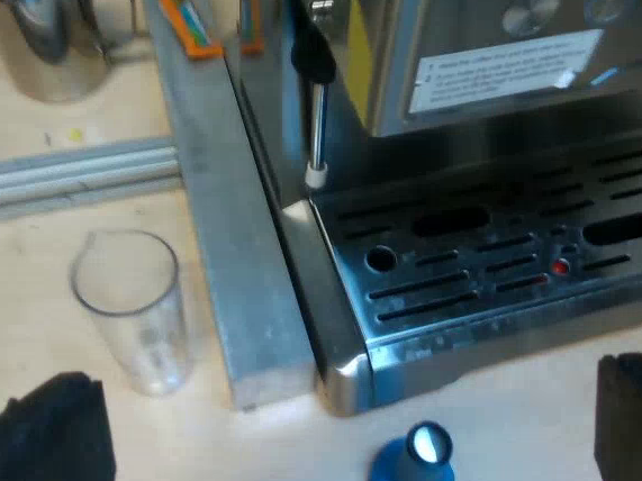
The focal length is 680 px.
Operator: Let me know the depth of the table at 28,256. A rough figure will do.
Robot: Approximately 19 inches.
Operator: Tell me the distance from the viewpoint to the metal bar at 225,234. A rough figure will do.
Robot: Close to 17 inches.
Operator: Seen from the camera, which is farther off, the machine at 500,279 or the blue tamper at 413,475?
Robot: The machine is more distant.
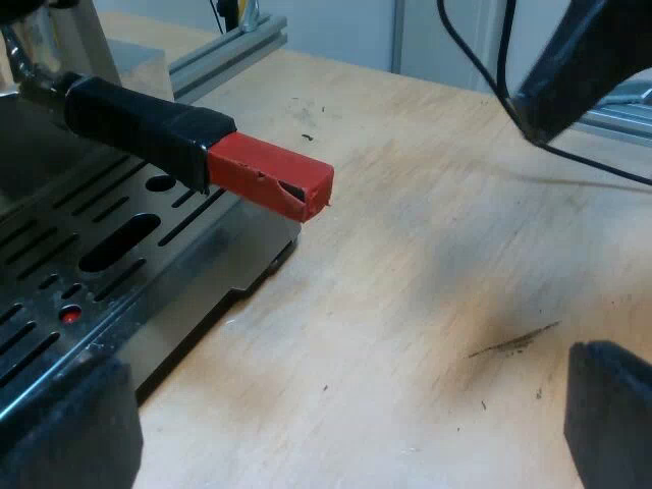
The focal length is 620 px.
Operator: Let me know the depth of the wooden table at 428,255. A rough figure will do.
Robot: Approximately 17 inches.
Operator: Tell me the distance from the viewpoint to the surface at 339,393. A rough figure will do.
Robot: Close to 13 inches.
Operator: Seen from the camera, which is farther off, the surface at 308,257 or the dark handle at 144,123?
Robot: The surface at 308,257 is more distant.
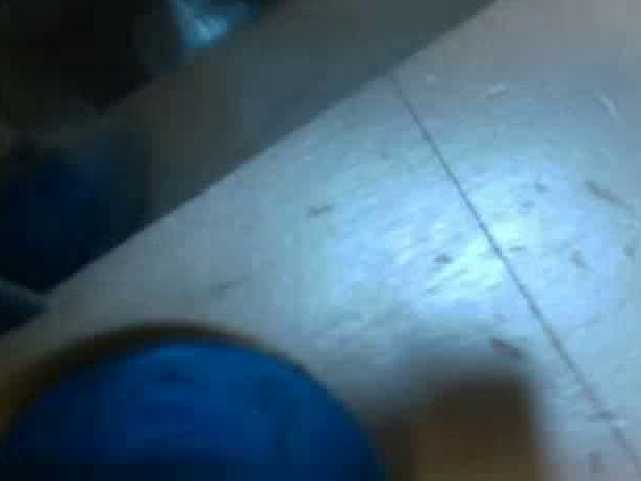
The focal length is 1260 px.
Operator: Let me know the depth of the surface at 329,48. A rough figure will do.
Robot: Approximately 5 inches.
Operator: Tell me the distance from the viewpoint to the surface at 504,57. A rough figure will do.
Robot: Close to 6 inches.
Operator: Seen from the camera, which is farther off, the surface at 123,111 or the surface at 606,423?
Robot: The surface at 606,423 is more distant.
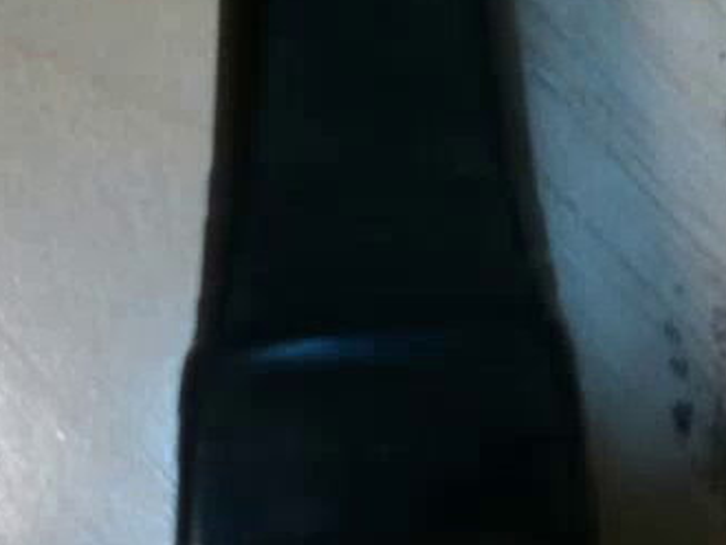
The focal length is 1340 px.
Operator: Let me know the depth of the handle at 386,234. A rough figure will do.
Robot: Approximately 4 inches.
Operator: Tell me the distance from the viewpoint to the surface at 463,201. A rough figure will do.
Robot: Close to 4 inches.
